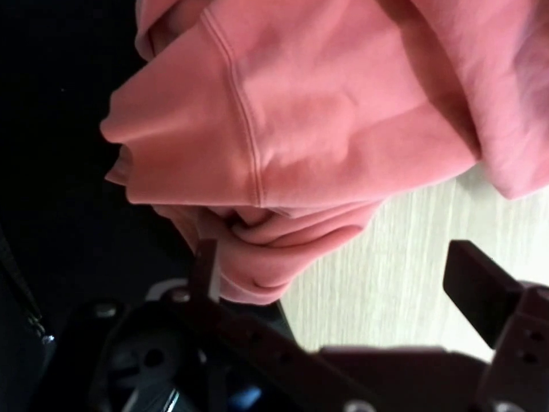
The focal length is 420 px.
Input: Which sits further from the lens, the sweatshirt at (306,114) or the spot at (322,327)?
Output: spot at (322,327)
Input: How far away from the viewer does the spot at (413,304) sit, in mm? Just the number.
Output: 346
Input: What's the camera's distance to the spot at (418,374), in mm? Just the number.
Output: 90
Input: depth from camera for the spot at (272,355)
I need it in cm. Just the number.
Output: 8.5
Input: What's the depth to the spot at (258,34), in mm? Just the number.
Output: 209
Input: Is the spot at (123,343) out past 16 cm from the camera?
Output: nope
